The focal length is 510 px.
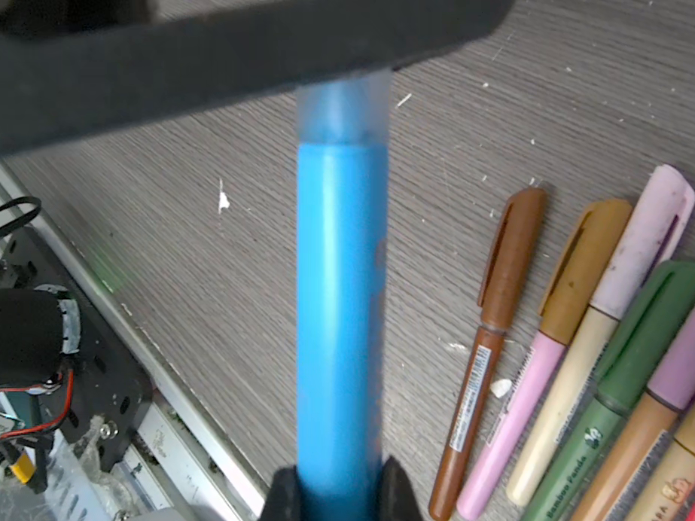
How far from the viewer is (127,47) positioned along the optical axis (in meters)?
0.054

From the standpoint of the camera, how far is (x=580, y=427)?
20.3 cm

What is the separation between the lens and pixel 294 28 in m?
0.059

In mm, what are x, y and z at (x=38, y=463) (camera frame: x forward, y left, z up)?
(339, 200, -120)

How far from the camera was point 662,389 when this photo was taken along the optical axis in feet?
0.614

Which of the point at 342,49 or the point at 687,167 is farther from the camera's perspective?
the point at 687,167

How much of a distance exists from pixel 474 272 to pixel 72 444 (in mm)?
281

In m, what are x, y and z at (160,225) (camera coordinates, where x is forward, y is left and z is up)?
(0.340, 0.127, 0.023)

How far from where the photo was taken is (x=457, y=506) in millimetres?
224

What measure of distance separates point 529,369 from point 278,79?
0.598ft

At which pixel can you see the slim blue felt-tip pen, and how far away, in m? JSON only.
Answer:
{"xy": [340, 295], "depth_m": 0.080}

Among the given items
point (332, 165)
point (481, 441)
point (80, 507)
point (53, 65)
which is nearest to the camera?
point (53, 65)

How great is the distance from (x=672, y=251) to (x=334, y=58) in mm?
183

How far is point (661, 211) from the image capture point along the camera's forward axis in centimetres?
19.1

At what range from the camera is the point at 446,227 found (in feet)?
0.796

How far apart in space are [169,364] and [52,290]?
10.7cm

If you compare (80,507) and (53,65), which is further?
(80,507)

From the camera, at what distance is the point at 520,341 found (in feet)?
0.734
